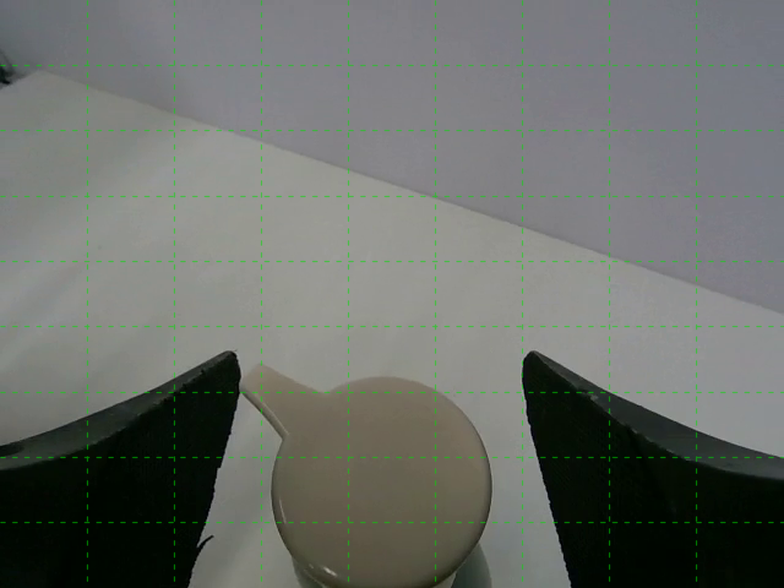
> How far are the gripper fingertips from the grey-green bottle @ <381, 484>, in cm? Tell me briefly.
The separation between the fingertips and the grey-green bottle @ <381, 484> measures 5.1 cm.
